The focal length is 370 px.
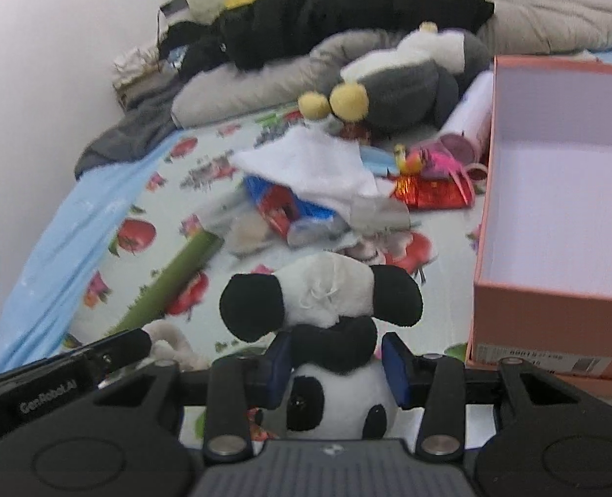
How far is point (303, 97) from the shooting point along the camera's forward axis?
51.7 centimetres

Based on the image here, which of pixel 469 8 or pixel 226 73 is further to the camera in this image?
pixel 226 73

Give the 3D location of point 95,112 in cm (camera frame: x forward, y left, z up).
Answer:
(157.5, 110.8, 70.2)

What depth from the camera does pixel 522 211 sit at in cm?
33.1

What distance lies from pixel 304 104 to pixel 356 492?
531 millimetres

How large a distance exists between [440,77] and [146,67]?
5.776ft

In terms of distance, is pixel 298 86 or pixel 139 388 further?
pixel 298 86

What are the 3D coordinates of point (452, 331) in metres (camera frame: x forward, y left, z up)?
(0.278, -0.120, -0.068)

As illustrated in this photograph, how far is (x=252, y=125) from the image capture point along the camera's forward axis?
67.4 centimetres

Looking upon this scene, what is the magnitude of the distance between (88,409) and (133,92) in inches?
81.21

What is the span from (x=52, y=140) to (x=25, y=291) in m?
1.099

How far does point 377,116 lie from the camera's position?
17.45 inches

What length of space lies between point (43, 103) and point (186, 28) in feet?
2.798

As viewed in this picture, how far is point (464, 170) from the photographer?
0.388m

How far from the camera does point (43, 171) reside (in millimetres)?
1288

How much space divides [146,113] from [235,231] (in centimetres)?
71.8

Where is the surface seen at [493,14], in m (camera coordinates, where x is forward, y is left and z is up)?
(0.534, -0.354, 0.464)

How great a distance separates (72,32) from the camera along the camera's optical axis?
52.06 inches

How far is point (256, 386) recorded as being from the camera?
9.7 cm

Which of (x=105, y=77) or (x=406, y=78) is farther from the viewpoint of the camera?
(x=105, y=77)

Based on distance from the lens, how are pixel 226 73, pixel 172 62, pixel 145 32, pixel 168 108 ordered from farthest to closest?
pixel 145 32
pixel 172 62
pixel 168 108
pixel 226 73

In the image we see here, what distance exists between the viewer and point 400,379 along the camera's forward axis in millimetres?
105

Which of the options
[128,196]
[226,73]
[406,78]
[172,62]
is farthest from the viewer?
[172,62]
